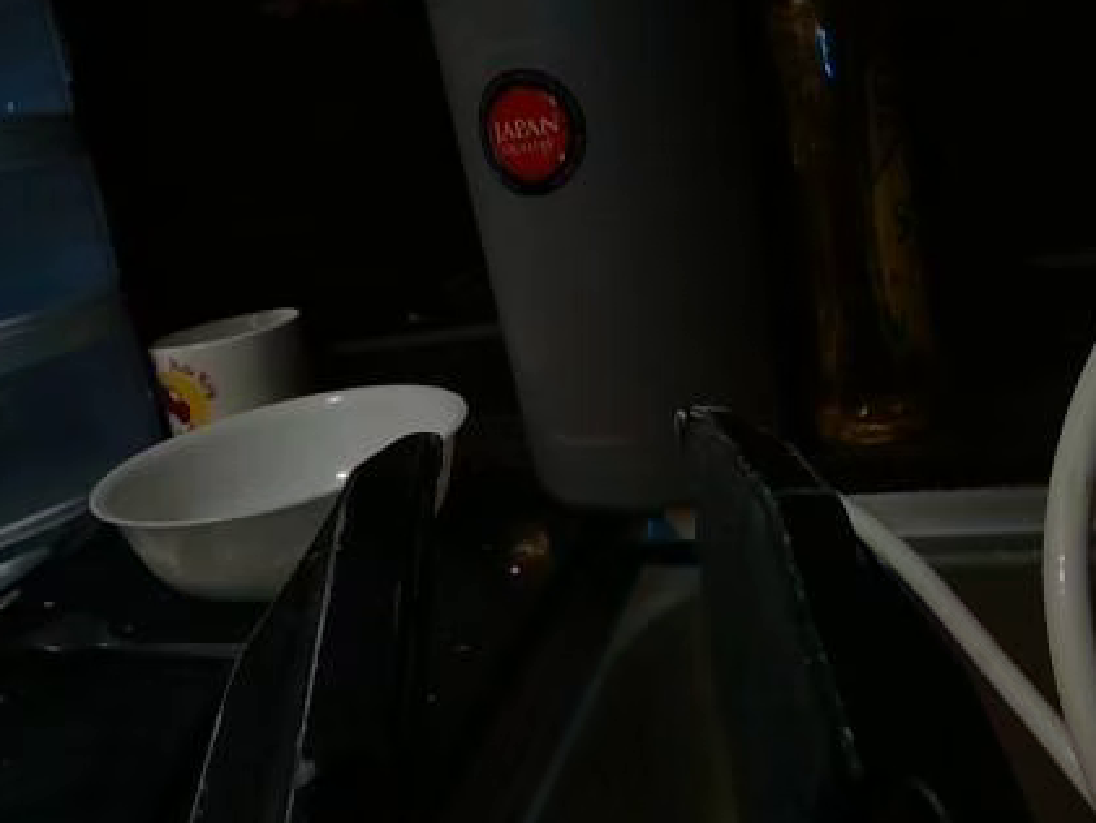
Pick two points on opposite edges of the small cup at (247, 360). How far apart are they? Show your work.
True size ≈ 7.7 cm
Opposite edges: (166, 387), (299, 343)
Apparent size = √((299 − 166)² + (387 − 343)²) = 140 px
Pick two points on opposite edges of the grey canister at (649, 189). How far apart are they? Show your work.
True size ≈ 11.7 cm
Opposite edges: (479, 230), (755, 164)
Apparent size = √((755 − 479)² + (230 − 164)²) = 284 px
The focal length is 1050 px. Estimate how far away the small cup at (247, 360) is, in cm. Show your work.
Distance from the camera = focal length × true size ÷ apparent size = 1050 × 7.7 ÷ 140 = 57.8 cm
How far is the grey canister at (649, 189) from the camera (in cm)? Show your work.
Distance from the camera = focal length × true size ÷ apparent size = 1050 × 11.7 ÷ 284 = 43.3 cm
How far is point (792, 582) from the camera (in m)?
0.076
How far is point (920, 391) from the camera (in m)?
0.457
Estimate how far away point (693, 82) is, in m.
0.404
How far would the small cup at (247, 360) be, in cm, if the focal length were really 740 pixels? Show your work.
Distance from the camera = focal length × true size ÷ apparent size = 740 × 7.7 ÷ 140 = 40.7 cm
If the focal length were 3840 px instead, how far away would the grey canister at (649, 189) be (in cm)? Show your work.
Distance from the camera = focal length × true size ÷ apparent size = 3840 × 11.7 ÷ 284 = 158.2 cm
